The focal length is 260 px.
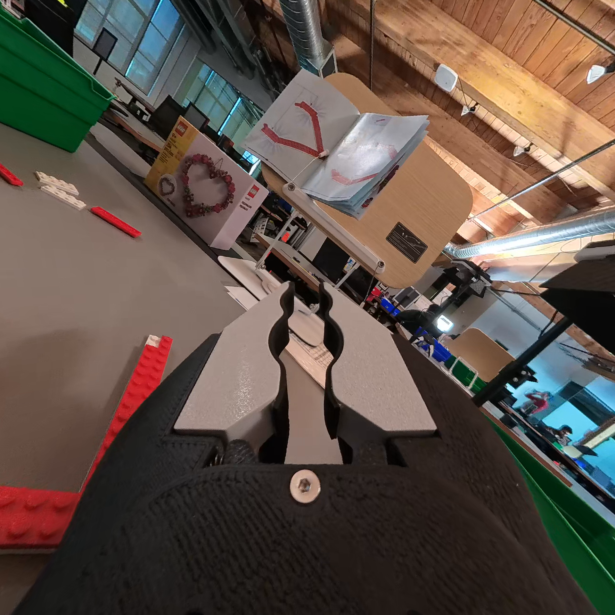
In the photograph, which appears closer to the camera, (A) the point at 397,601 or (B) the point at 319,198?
(A) the point at 397,601

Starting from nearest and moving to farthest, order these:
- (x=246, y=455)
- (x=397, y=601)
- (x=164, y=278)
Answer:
1. (x=397, y=601)
2. (x=246, y=455)
3. (x=164, y=278)

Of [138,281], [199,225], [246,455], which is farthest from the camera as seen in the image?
[199,225]

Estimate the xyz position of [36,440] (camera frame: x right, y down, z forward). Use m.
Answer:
(-0.116, 0.057, 0.110)

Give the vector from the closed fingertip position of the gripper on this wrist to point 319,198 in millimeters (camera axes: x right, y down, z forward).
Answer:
(18, -153, 239)

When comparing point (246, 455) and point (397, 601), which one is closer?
point (397, 601)

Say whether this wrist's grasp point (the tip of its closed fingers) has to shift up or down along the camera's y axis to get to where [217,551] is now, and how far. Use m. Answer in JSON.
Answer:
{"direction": "down", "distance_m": 0.053}

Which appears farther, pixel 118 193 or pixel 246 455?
pixel 118 193

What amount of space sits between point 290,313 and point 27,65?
1.417 ft

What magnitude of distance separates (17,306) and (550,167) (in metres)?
4.894

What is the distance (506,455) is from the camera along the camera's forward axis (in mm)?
59

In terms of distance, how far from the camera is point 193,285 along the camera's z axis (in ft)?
1.011

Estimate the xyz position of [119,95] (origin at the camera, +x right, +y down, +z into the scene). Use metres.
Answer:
(-3.324, -3.761, 4.573)

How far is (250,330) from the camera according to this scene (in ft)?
0.322

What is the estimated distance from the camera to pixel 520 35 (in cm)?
236.8

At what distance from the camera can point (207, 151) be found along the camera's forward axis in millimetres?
446

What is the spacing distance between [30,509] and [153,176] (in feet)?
1.765

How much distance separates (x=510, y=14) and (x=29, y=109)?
376.1 centimetres

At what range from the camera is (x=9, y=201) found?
0.212 metres

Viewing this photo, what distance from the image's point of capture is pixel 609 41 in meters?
1.995

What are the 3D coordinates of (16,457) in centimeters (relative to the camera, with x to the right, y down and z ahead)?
(-11.5, 5.9, 10.2)

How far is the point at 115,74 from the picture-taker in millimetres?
4827

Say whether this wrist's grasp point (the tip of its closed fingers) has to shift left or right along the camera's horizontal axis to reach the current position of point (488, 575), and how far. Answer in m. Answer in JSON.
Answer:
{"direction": "right", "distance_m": 0.028}

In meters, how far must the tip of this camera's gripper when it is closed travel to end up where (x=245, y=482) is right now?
0.114

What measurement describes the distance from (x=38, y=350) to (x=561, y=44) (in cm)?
386.5

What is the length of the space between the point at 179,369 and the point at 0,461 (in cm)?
8.8

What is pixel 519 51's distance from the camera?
2.476 meters
